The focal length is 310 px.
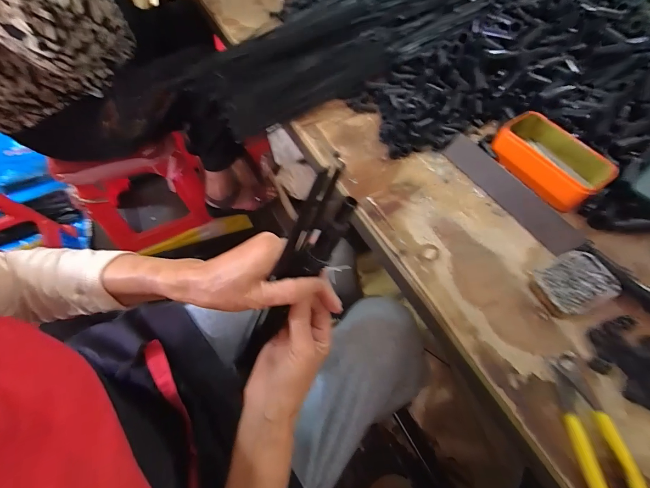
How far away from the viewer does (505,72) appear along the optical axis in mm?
514

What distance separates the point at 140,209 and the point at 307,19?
3.402 feet

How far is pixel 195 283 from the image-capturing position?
0.932ft

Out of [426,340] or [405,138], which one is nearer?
[405,138]

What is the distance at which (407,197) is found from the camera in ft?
1.470

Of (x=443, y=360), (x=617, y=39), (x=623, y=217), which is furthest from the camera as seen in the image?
(x=443, y=360)

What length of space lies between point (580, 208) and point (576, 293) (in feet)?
0.435

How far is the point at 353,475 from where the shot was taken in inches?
35.71

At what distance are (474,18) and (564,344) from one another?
562mm

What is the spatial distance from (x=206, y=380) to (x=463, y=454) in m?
0.774

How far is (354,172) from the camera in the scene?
470mm

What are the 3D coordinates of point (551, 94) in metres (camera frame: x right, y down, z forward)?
(0.344, -0.226, 0.476)

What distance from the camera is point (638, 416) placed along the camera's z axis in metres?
0.317

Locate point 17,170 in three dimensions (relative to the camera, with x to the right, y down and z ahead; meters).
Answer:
(-1.271, -0.305, 1.298)

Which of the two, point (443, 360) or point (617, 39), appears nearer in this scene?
point (617, 39)

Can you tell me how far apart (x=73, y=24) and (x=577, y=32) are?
803mm

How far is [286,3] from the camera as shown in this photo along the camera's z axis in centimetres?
65.5

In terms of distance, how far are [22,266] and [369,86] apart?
527 millimetres

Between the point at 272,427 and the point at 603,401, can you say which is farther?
the point at 603,401

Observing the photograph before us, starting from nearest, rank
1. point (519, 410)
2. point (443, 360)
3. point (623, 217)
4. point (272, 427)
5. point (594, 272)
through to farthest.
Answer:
point (272, 427)
point (519, 410)
point (594, 272)
point (623, 217)
point (443, 360)

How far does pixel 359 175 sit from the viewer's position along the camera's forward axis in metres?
0.468

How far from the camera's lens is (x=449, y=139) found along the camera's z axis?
48.3 cm

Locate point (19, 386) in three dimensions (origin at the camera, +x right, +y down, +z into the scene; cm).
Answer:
(-19.5, 9.0, 20.0)
